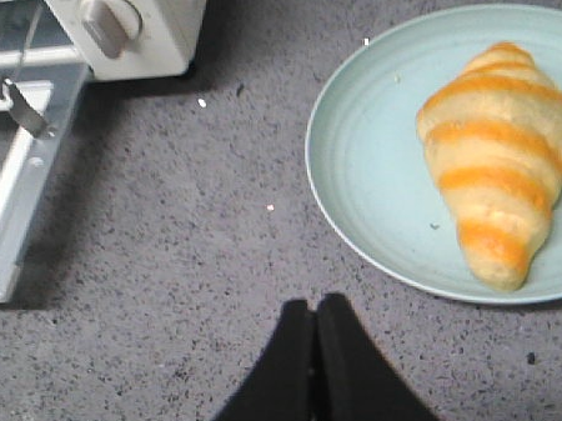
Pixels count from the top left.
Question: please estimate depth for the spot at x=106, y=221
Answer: 38.0 centimeters

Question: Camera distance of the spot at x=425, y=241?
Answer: 32.0 centimeters

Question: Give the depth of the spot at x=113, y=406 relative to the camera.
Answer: 31.5 centimeters

